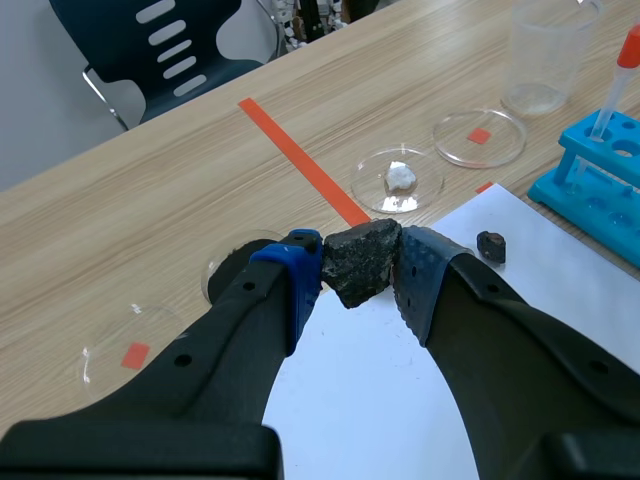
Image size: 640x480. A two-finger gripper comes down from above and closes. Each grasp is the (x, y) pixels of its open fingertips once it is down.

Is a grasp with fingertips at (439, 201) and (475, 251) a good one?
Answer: No

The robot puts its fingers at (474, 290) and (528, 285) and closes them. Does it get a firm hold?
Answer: No

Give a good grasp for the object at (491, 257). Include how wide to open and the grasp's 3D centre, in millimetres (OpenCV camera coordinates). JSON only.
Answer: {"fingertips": [[464, 253], [515, 249]], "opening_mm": 41, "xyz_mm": [137, 4, 322]}

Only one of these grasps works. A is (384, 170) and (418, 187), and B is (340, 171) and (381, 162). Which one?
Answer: A

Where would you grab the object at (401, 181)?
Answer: [[374, 180], [426, 178]]

